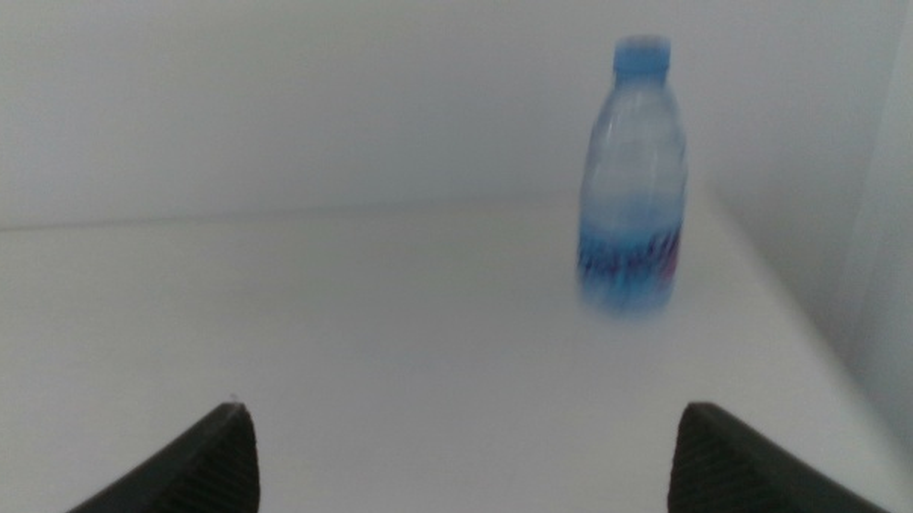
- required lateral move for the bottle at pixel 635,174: right
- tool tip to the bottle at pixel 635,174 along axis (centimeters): 30.4
